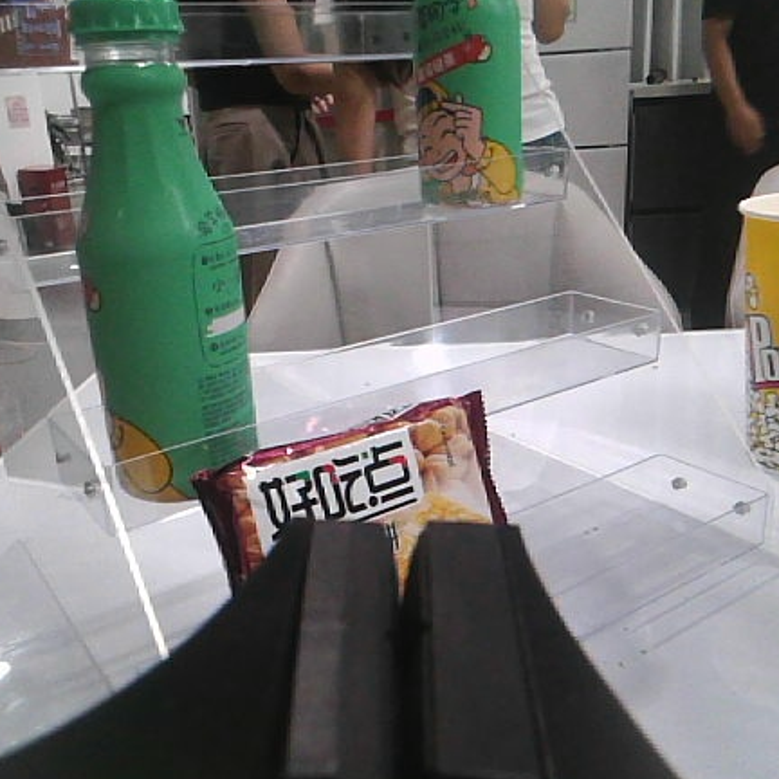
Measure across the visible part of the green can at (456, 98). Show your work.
Real span ~ 6.3 cm
Opposite edges: (417, 98), (520, 98)
Span in pixels = 520 - 417 = 103 px
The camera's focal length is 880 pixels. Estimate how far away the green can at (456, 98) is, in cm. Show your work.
Depth = focal length * real span / span in pixels = 880 * 6.3 / 103 = 53.8 cm
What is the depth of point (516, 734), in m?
0.074
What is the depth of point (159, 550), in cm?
55.5
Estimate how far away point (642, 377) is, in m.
0.796
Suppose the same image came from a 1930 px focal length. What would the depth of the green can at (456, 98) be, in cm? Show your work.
Depth = focal length * real span / span in pixels = 1930 * 6.3 / 103 = 118.0 cm
